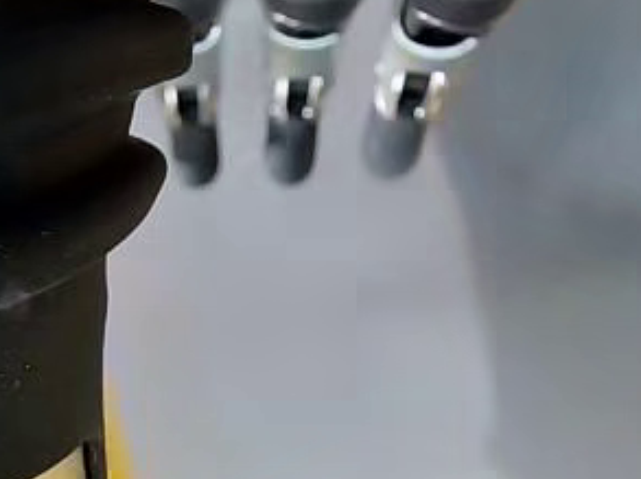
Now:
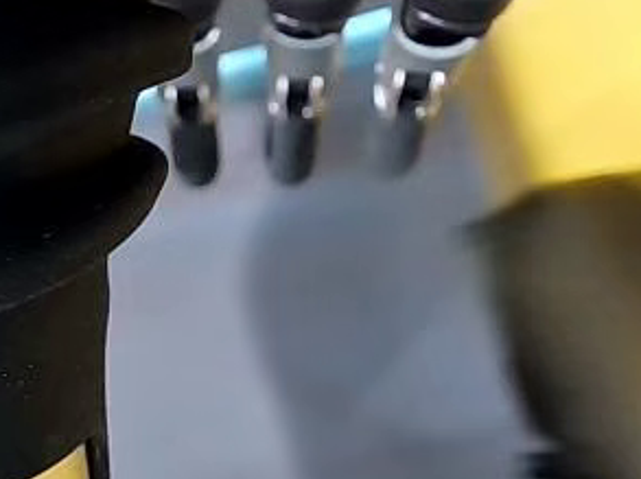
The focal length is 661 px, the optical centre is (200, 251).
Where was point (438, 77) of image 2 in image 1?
on the gripper
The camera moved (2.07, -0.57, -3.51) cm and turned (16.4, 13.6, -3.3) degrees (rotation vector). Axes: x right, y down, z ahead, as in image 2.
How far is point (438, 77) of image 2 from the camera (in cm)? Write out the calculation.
Same point in image 1: it moves with the camera, so can't triangulate
Depth by eye ≈ 15.6 cm
